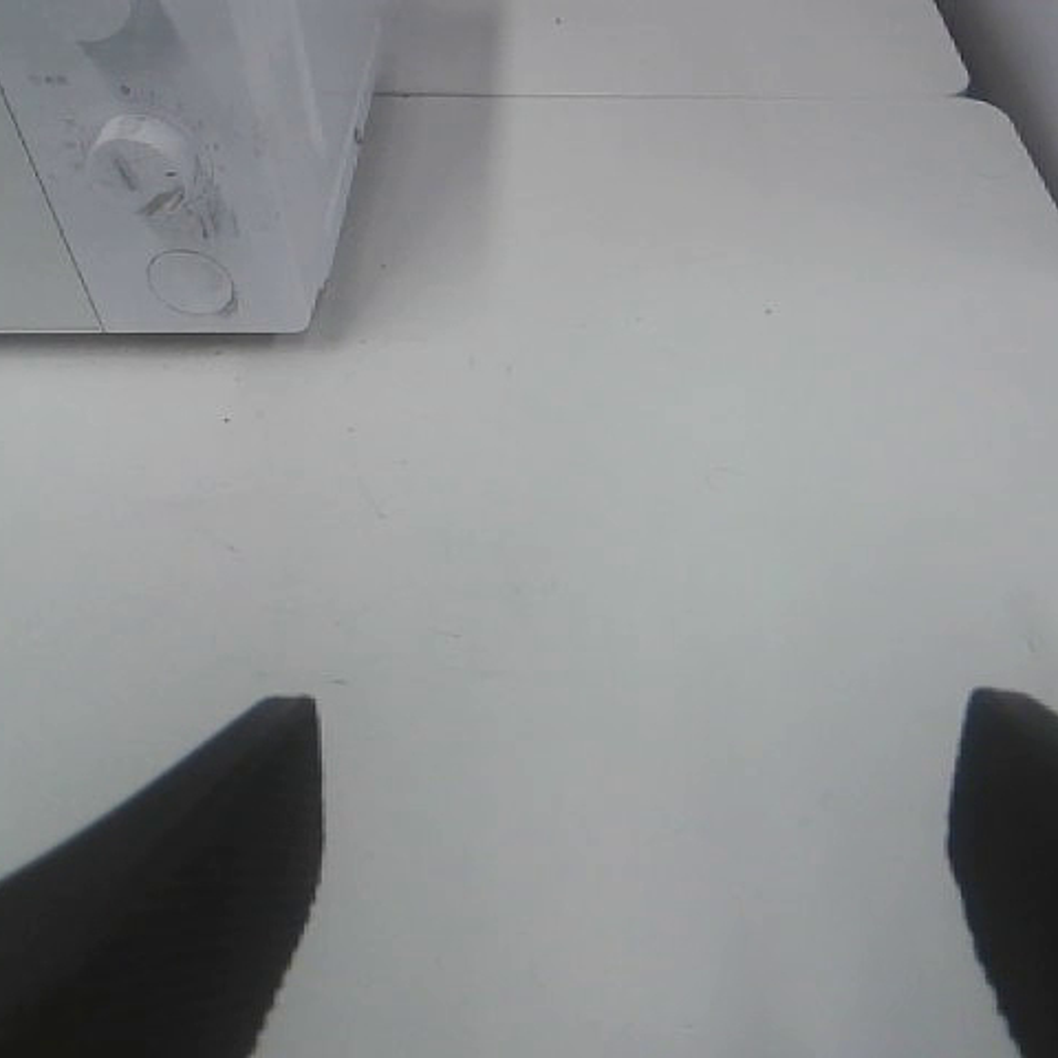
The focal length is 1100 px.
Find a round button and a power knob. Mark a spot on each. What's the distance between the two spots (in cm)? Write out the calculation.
Round button: at (190, 281), depth ≈ 48.9 cm
Power knob: at (146, 166), depth ≈ 42.9 cm
Offset in the image plane ≈ 3.4 cm
Depth offset = 48.9 - 42.9 = 6.0 cm
Total distance = √(offset in the image plane² + depth offset²) = √(3.4² + 6.0²) = 6.9 cm
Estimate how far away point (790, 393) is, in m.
0.52
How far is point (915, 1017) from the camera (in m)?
0.33
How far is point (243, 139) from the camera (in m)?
0.44
